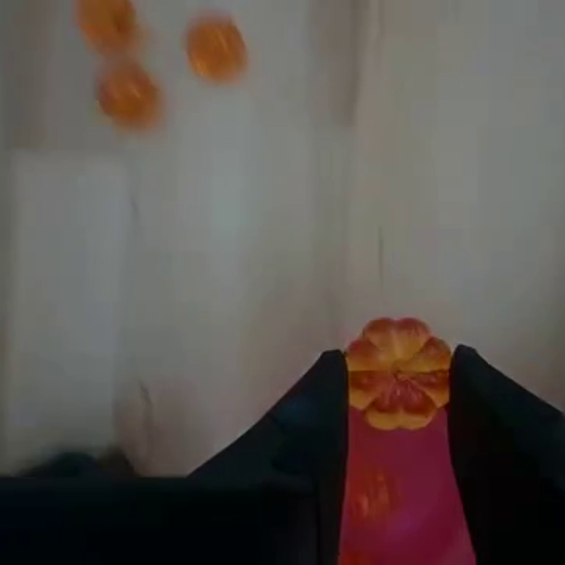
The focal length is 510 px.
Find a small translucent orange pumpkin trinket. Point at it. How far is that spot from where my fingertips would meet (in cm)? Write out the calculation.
Where the fingertips would meet: at (386, 372), depth ≈ 10.9 cm
Small translucent orange pumpkin trinket: at (217, 47), depth ≈ 20.6 cm
Ahead = object depth - fingertip depth = 20.6 - 10.9 = 9.7 cm
Right of the fingertips ≈ -5.9 cm
Down from the fingertips ≈ -11.5 cm
Total distance = sqrt(ahead^2 + right^2 + down^2) = sqrt(9.7^2 + (-5.9)^2 + (-11.5)^2) = 16.2 cm
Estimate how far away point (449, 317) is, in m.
0.22
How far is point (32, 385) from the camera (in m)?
0.20
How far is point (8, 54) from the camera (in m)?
0.20
